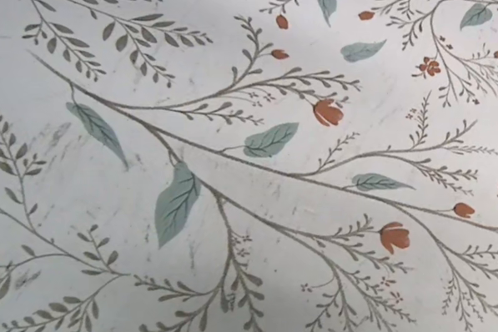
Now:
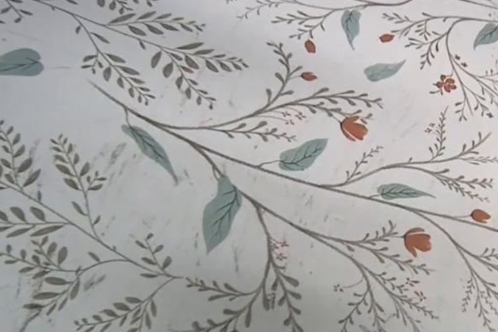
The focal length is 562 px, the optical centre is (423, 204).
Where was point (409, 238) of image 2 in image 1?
[386, 233]
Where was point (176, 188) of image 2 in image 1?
[126, 175]
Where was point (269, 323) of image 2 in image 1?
[227, 326]
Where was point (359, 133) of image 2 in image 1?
[334, 117]
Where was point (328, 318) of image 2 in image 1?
[293, 321]
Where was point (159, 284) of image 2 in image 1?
[103, 283]
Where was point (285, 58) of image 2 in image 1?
[254, 34]
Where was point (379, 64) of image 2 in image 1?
[357, 44]
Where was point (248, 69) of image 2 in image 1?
[212, 45]
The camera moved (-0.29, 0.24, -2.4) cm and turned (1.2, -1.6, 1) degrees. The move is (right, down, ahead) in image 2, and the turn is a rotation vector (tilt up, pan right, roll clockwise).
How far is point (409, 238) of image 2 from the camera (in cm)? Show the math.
Same point in image 1: (386, 233)
Lens distortion: small
Without the rotation = (386, 233) rotated by (-1.2, 1.6, -1) degrees = (402, 245)
Disparity in x = 402 - 409 = -7 px, too small to triangulate
Depth by eye ≈ 29.3 cm
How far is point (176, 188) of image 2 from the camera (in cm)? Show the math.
Same point in image 1: (126, 175)
Lens distortion: small
Without the rotation = (126, 175) rotated by (-1.2, 1.6, -1) degrees = (146, 192)
Disparity in x = 146 - 176 = -30 px
Pixels from centre = 146 - 423 = -277 px
Depth = (focal length · move right - pixels from centre · move ahead) / disparity = (562 · (-0.29) - (-277) · (-2.4)) / (-30) = (-162.98 - 664.8) / (-30) = -827.78 / (-30) = 27.6 cm
